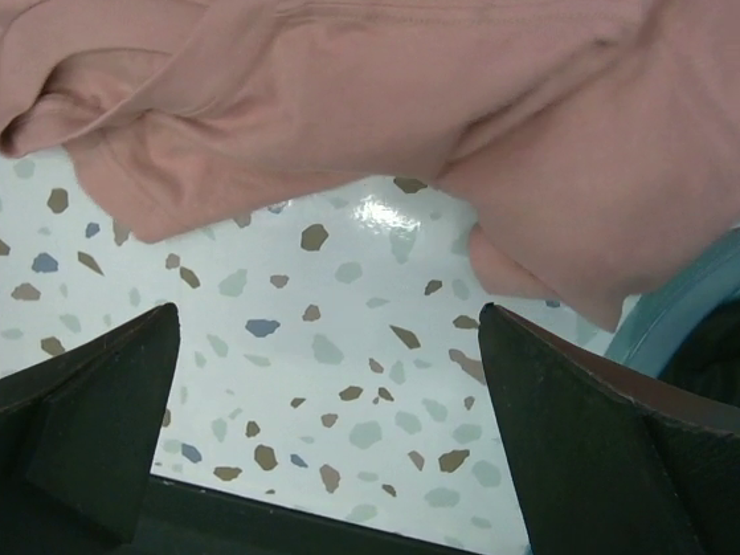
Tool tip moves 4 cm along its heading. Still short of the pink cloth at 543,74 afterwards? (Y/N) Y
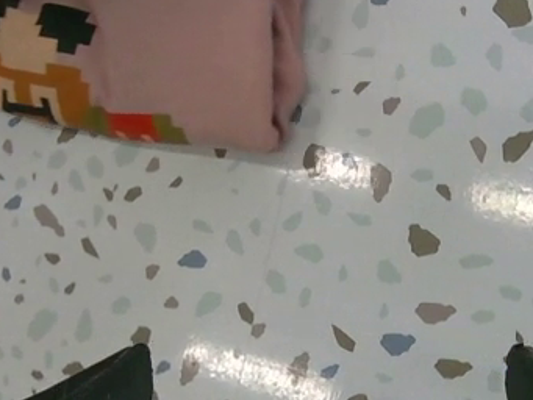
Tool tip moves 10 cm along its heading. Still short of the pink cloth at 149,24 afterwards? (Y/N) Y
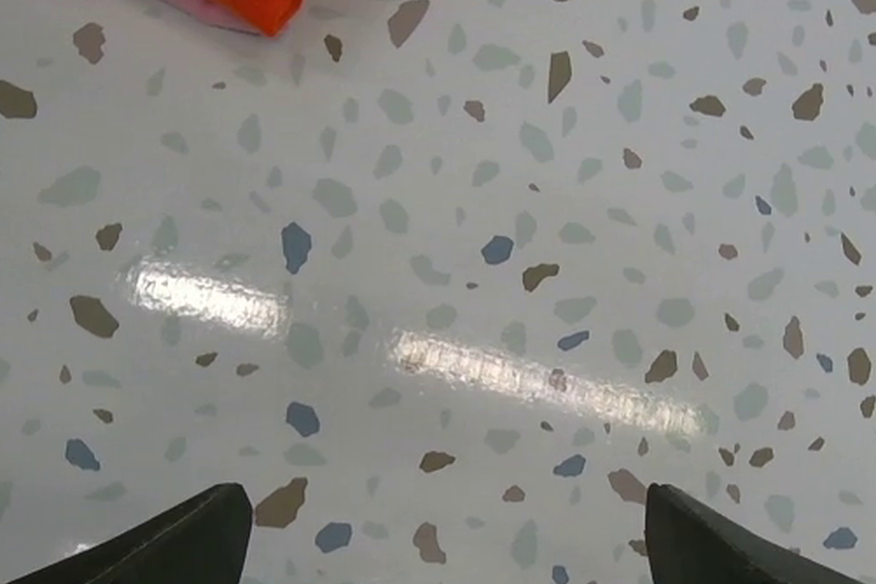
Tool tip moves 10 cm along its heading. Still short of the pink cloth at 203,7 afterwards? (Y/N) Y
